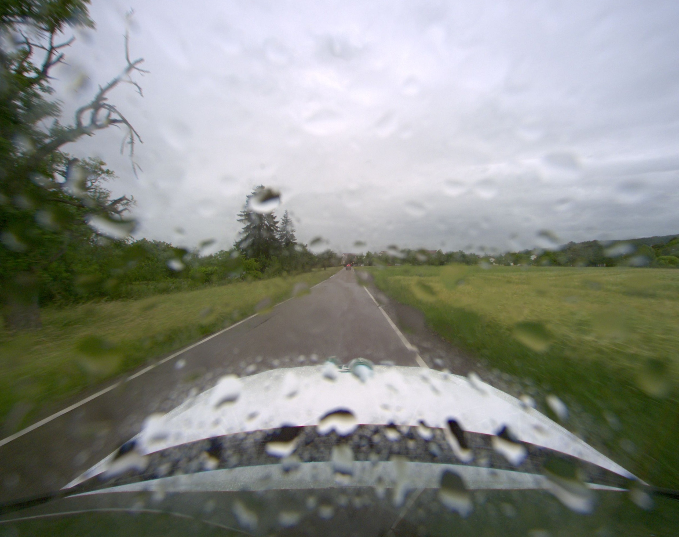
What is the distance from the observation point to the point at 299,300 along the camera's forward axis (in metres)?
12.5

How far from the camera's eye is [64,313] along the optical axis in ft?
26.3

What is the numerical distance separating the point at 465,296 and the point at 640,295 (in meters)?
5.44

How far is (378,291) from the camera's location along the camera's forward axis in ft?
50.8

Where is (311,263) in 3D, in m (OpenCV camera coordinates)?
(-7.71, -1.52, 73.80)

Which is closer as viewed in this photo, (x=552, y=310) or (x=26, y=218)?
(x=552, y=310)

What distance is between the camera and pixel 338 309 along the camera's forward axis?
9427 mm

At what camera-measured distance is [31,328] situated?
6709 millimetres

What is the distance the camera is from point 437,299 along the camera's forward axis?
677cm

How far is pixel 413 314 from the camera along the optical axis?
7626 millimetres

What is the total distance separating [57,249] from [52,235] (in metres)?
0.51

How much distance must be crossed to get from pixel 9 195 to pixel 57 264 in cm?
193

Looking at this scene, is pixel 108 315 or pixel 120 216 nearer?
pixel 108 315

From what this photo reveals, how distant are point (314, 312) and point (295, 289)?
9.62 meters

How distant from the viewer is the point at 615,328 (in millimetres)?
3091

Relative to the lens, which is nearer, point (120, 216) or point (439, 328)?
point (439, 328)

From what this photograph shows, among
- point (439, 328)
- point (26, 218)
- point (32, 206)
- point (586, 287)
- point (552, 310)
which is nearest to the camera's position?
point (552, 310)

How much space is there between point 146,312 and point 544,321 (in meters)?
10.1

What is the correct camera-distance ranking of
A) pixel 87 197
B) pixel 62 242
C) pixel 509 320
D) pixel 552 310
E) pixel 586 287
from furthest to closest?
pixel 87 197 > pixel 586 287 > pixel 62 242 > pixel 552 310 > pixel 509 320

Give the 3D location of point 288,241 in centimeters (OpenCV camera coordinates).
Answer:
(-1122, -586, 5711)

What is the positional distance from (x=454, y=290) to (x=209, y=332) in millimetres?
7440

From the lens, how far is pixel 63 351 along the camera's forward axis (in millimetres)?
4746

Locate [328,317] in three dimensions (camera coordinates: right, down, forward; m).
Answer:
(-0.33, 1.48, 8.04)
